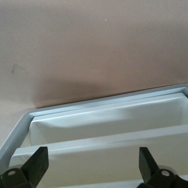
Can you tell me how I should move the hand, sideways, vertically and forward or back, to get to the white drawer at (110,119)? Measure in millimeters. Answer: Right 22 mm; up 16 mm; forward 97 mm.
